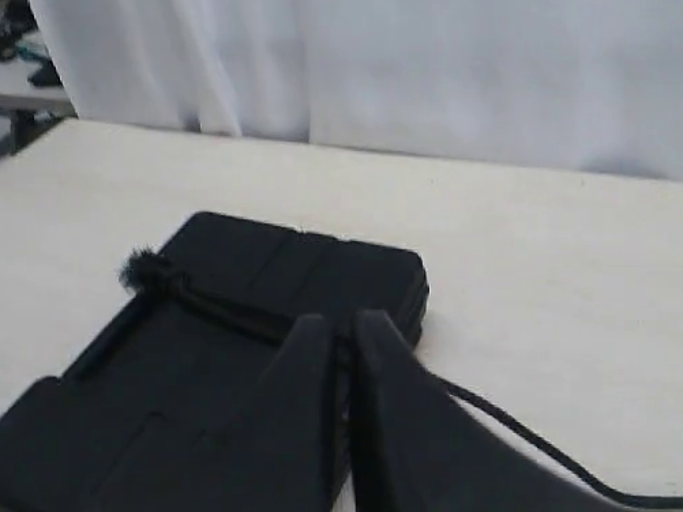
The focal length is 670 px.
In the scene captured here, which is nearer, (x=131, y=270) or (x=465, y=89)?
(x=131, y=270)

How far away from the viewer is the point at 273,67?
734 mm

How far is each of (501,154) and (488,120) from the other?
0.131 ft

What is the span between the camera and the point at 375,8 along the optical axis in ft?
2.088

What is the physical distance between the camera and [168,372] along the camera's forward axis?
46.1 centimetres

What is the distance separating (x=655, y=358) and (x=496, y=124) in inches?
10.82

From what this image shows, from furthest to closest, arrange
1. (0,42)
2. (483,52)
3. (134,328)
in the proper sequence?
(0,42) > (483,52) > (134,328)

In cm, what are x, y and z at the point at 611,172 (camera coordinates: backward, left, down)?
(-65.1, -25.7, -8.1)

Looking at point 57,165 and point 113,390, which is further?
point 57,165

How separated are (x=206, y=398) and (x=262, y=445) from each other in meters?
0.370

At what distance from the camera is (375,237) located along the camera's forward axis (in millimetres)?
636

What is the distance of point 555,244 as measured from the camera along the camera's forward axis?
597mm

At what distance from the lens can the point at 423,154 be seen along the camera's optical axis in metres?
0.723

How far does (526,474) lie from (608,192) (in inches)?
24.67

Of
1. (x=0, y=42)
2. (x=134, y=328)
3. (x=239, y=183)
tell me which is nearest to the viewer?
(x=134, y=328)

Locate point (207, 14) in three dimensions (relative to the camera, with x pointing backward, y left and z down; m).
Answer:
(-0.726, 0.148, -0.268)

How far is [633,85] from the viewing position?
0.589 m

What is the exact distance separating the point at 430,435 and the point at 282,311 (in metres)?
0.400

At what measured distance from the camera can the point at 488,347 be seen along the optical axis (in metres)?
0.516

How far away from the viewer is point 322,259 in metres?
0.514

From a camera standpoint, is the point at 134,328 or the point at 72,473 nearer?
the point at 72,473

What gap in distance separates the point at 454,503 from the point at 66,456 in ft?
1.310

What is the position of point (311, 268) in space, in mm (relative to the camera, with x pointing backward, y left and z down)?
(-506, 23, 10)
